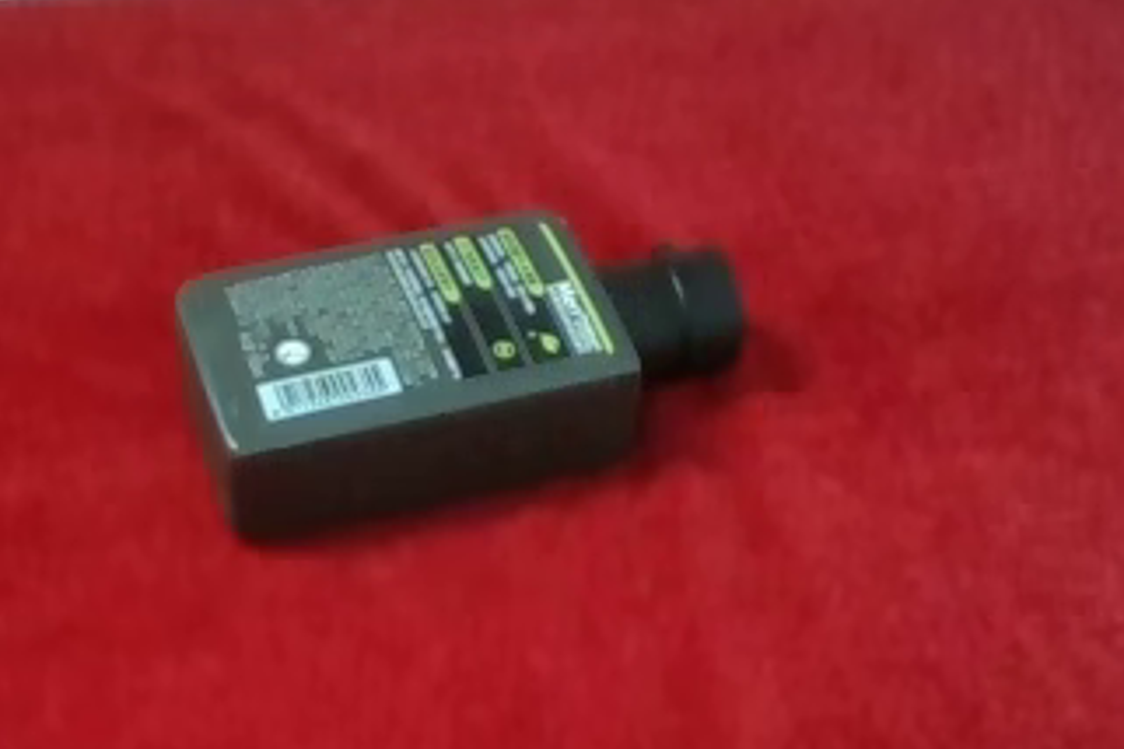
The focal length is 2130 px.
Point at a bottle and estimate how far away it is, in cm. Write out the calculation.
Position in the image: (442, 365)
Edge pixels: (194, 417), (740, 309)
Span in the image = sqrt((740 - 194)^2 + (417 - 309)^2) = 557 px
Real span ≈ 14.0 cm
Depth = focal length * real span / span in the image = 2130 * 14.0 / 557 = 53.5 cm
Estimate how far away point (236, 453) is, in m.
0.483
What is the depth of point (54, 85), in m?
0.629
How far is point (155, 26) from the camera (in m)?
0.650
